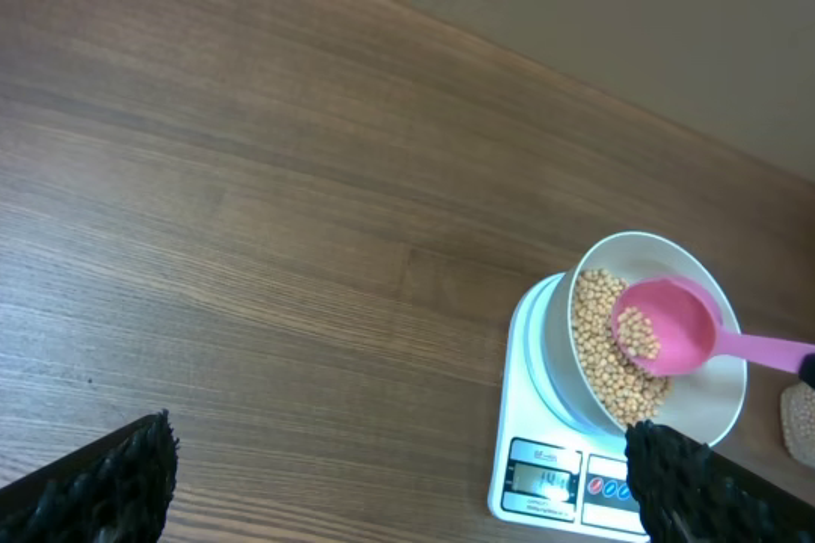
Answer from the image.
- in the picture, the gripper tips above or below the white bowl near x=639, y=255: below
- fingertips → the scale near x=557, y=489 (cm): 34.3
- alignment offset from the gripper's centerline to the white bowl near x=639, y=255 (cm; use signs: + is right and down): (+19.0, +9.6)
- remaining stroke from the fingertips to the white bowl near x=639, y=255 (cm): 30.5
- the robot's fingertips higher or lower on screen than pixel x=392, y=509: higher
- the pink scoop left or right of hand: right
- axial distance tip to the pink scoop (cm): 24.9
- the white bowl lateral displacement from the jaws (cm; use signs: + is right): +19.0
